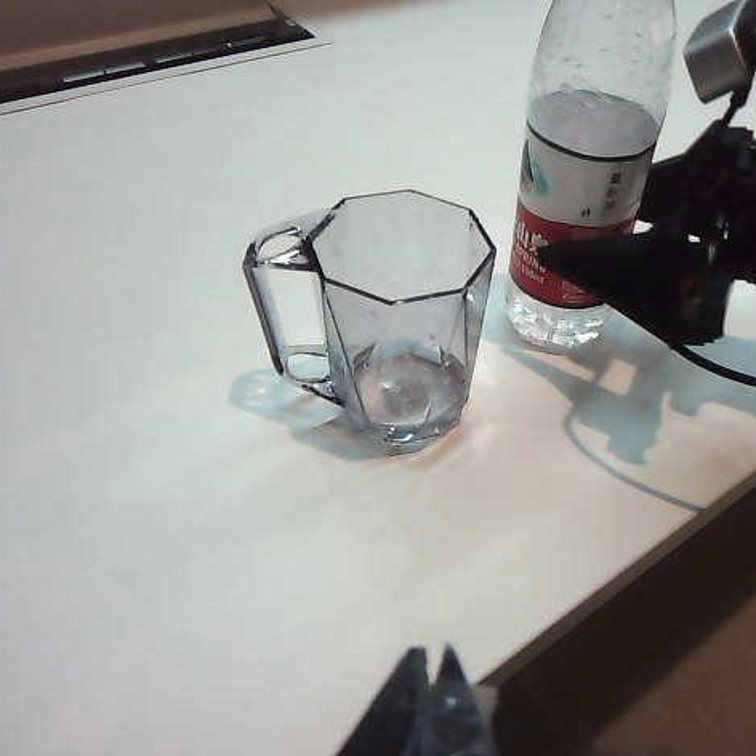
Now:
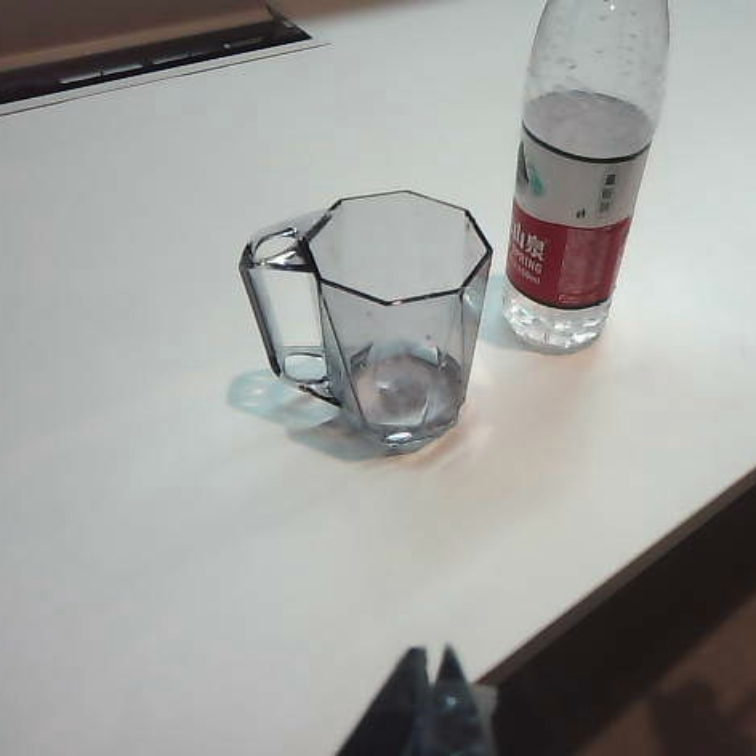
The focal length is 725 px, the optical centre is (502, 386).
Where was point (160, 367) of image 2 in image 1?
[162, 366]
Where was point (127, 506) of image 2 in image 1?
[128, 506]
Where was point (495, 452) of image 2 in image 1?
[498, 452]
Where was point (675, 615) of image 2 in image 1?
[675, 616]
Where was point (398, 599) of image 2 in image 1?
[400, 600]
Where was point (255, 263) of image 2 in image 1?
[258, 262]
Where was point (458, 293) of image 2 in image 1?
[462, 293]
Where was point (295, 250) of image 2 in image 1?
[299, 249]
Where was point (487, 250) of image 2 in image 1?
[491, 250]
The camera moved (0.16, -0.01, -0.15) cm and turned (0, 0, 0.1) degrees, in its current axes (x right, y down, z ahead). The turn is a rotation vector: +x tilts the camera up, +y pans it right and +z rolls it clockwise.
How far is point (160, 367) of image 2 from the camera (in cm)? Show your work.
Same point in image 1: (162, 366)
Lens distortion: small
Corrected for the turn = (162, 366) rotated by (0, 0, -0.1) degrees = (162, 367)
Parallax in x = 162 - 160 = 2 px, too small to triangulate
Depth ≈ 38.9 cm
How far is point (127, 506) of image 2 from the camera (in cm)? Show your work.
Same point in image 1: (128, 506)
Lens distortion: small
Corrected for the turn = (128, 506) rotated by (0, 0, -0.1) degrees = (128, 507)
Parallax in x = 128 - 127 = 1 px, too small to triangulate
Depth ≈ 33.1 cm
